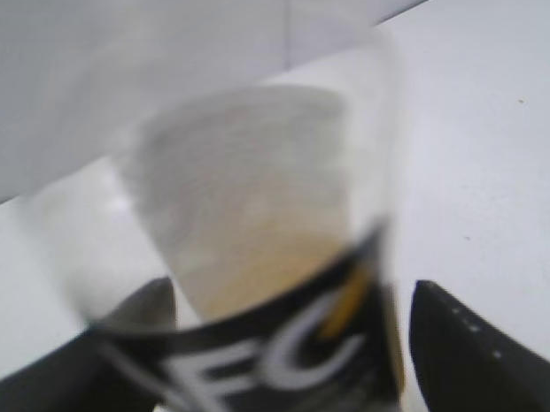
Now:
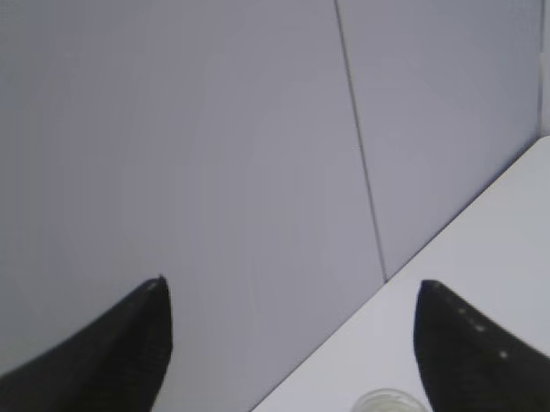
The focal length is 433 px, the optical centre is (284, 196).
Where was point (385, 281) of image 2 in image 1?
[290, 68]
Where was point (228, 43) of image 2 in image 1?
out of view
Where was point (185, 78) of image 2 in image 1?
out of view
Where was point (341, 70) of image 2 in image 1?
out of view
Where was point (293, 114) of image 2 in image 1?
out of view
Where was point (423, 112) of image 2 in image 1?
out of view
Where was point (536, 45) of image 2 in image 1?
out of view
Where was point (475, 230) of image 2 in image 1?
[408, 27]
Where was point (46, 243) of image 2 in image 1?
out of view
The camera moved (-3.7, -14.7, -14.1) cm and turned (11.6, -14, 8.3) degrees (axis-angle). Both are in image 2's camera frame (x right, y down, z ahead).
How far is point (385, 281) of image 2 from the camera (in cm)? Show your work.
Same point in image 1: (290, 68)
Lens distortion: small
Corrected for the turn = (290, 68) rotated by (-11.6, 14, -8.3) degrees = (384, 150)
Parallax in y = 150 - 281 = -131 px
Pixels from centre = 150 - 196 = -46 px
Depth = (focal length * move down - pixels from centre * move ahead) / parallax = (433 * (-14.7) - (-46) * (-14.1)) / (-131) = (-6365.1 - 648.6) / (-131) = -7013.7 / (-131) = 53.5 cm
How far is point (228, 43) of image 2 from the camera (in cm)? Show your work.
Same point in image 1: out of view, so can't triangulate
Estimated depth: about 32.9 cm
